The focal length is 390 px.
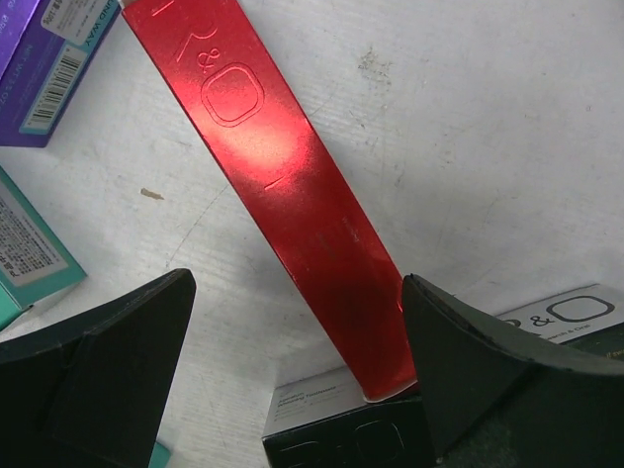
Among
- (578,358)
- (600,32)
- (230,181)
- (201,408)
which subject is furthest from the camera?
(201,408)

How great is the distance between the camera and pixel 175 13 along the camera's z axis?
0.142 metres

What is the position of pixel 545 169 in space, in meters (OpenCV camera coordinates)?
(0.118, -0.032, 0.196)

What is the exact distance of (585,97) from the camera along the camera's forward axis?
0.623ft

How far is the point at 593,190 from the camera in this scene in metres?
0.197

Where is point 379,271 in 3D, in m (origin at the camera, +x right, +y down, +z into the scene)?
(0.027, 0.015, 0.154)

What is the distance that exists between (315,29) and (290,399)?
184 mm

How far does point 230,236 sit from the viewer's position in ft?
0.674

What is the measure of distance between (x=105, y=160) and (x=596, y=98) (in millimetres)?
249

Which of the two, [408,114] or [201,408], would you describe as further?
[201,408]

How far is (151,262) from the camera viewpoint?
0.684 feet

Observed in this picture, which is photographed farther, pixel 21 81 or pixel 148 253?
pixel 148 253

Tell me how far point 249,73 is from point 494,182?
0.132 metres

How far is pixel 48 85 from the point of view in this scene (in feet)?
0.570

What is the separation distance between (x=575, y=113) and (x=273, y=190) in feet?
0.513

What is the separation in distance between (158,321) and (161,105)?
12.4 cm

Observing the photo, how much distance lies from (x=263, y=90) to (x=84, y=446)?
0.122 metres

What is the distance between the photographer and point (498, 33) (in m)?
0.186

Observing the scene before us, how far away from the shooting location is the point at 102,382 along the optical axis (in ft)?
0.282

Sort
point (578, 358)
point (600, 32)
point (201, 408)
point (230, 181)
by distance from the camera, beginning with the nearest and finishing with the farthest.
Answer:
point (578, 358) → point (230, 181) → point (600, 32) → point (201, 408)

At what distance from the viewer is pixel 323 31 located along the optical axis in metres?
0.188

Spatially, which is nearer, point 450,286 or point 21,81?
point 21,81

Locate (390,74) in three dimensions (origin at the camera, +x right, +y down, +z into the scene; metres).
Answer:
(0.038, -0.078, 0.190)
